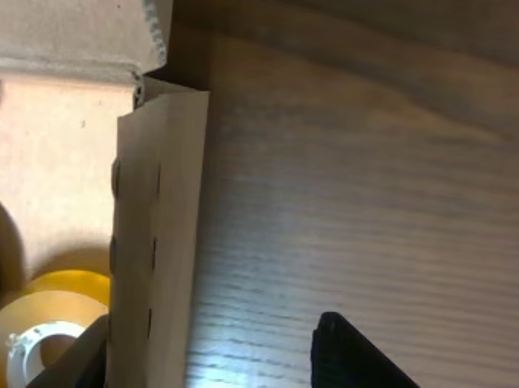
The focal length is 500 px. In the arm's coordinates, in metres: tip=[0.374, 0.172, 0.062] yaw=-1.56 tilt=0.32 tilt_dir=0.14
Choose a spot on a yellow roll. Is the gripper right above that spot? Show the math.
Yellow roll: at (46, 314)
Spot straight below the gripper: (226, 251)
Error right in the image ≈ -0.055 m
Error up in the image ≈ -0.015 m
Image right, in the arm's axes = (cos(yaw), sin(yaw)) = (cos(-1.56), sin(-1.56)) = (0.011, -1.000)
Image up, in the arm's axes = (-sin(yaw), cos(yaw)) = (1.000, 0.011)
Move = error right × image right + error up × image up = -0.055 × (0.011, -1.000) + (-0.015) × (1.000, 0.011) = (-0.016, 0.055) m
Target = tip + move = (0.374, 0.172) + (-0.016, 0.055) = (0.358, 0.227) m
Distance to move = √((-0.016)² + 0.055²) = 0.057 m
Lined up (within 0.02 m)? 0.057 ≥ 0.02, so no
